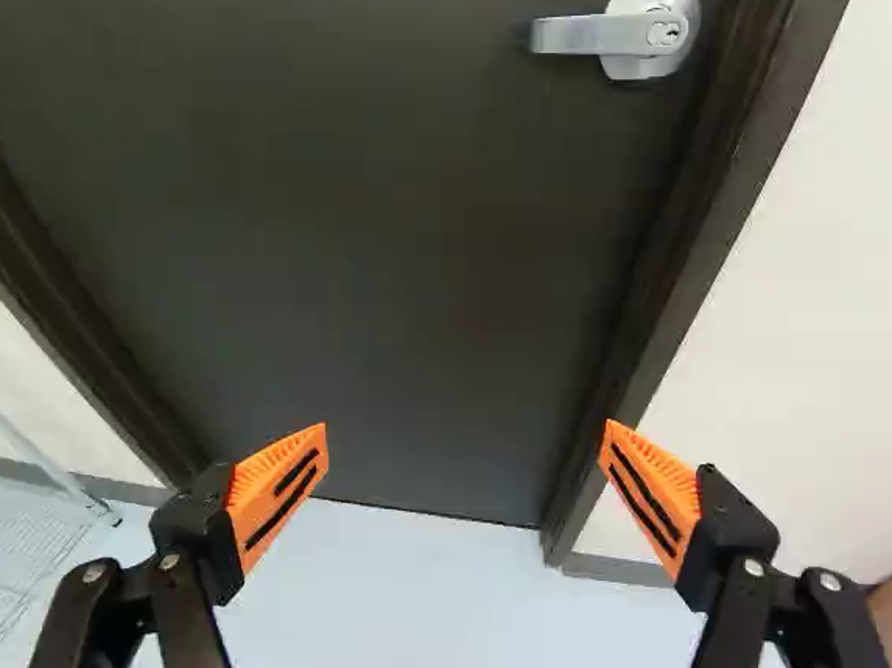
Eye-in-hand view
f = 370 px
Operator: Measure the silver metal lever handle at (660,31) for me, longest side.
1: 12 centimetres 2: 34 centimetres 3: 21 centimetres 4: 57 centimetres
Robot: 1
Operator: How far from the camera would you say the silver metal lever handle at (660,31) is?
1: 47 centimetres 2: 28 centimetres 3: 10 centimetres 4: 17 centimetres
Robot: 2
